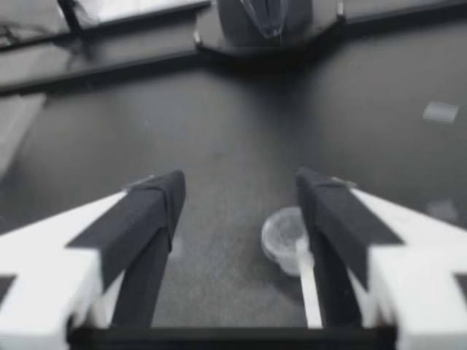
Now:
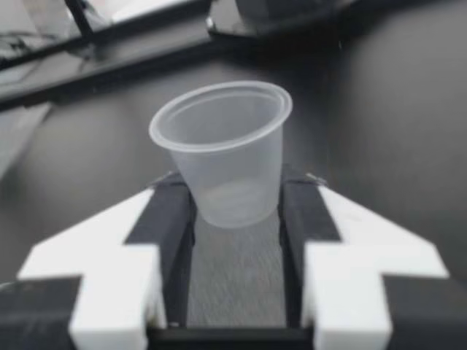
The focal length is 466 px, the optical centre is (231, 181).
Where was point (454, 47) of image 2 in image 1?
[397, 79]
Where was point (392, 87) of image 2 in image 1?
[348, 109]
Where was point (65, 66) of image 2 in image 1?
[55, 59]
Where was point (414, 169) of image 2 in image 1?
[361, 177]
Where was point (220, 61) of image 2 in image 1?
[204, 71]
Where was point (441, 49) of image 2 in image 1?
[386, 80]
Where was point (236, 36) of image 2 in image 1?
[220, 52]
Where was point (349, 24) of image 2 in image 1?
[315, 48]
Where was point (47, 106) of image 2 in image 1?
[42, 99]
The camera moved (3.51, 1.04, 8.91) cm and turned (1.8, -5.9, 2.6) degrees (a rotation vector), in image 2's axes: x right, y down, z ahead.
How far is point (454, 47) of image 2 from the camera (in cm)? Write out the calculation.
In image 1: (397, 79)
Lens distortion: small
Without the rotation = (397, 79) rotated by (-1.8, 5.9, -2.6) degrees = (447, 81)
Shift in y = 81 - 47 = 34 px
Pixels from centre = 81 - 181 = -100 px
Depth = (focal length · move down - pixels from centre · move ahead) / shift = (466 · 1.04 - (-100) · 8.91) / 34 = (484.64 - (-891)) / 34 = 1375.64 / 34 = 40.5 cm
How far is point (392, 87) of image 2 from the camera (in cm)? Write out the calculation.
In image 1: (348, 109)
Lens distortion: small
Without the rotation = (348, 109) rotated by (-1.8, 5.9, -2.6) degrees = (397, 115)
Shift in y = 115 - 87 = 28 px
Pixels from centre = 115 - 181 = -66 px
Depth = (focal length · move down - pixels from centre · move ahead) / shift = (466 · 1.04 - (-66) · 8.91) / 28 = (484.64 - (-588.06)) / 28 = 1072.7 / 28 = 38.3 cm
